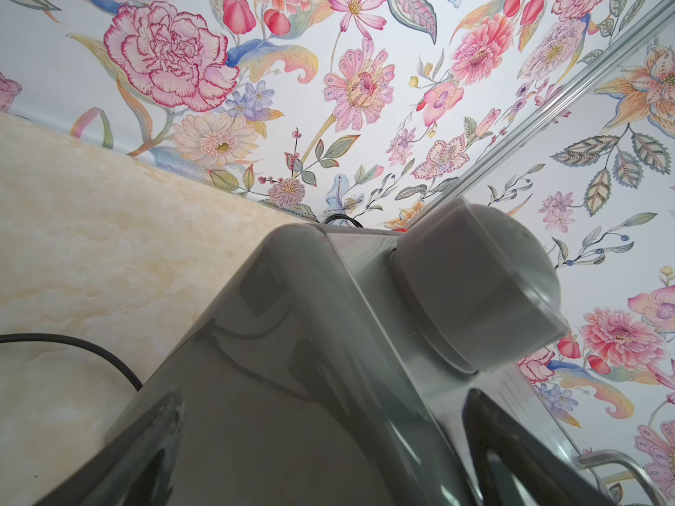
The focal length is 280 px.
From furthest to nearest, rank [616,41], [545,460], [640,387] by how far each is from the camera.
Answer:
[616,41] > [640,387] > [545,460]

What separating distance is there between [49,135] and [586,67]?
3.511 ft

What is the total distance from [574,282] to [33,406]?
914 mm

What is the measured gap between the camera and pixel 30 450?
0.200m

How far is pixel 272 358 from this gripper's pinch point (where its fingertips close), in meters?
0.027

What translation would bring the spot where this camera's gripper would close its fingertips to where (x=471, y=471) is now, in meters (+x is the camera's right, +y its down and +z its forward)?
(0.046, 0.016, -0.004)

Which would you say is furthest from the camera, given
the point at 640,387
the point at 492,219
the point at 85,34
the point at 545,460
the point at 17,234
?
the point at 640,387

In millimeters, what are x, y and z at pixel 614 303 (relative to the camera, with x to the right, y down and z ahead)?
(591, 100, 634)

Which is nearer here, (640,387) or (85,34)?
(85,34)

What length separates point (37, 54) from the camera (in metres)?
0.317

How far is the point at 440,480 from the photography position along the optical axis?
0.079 meters

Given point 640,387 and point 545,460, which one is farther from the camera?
point 640,387

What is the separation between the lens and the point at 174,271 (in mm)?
366

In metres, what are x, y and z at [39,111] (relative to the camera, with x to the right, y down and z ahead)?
(-0.400, -0.178, 0.358)

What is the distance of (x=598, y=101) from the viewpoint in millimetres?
702

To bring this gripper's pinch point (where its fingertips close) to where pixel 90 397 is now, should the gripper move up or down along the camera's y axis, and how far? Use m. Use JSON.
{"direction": "down", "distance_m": 0.069}

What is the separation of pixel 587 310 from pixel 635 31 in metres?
0.593

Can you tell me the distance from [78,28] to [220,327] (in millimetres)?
417

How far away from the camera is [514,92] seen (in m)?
0.679

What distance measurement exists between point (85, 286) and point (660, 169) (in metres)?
1.012

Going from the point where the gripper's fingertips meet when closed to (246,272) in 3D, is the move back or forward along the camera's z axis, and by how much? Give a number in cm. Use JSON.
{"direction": "forward", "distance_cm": 3.2}

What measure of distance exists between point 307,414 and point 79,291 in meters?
0.312

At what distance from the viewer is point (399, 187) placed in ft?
2.594

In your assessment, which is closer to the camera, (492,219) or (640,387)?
(492,219)

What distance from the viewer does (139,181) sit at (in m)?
0.407

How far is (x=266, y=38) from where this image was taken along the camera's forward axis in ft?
1.303

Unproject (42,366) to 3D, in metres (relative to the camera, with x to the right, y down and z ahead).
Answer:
(-0.247, 0.089, 0.228)
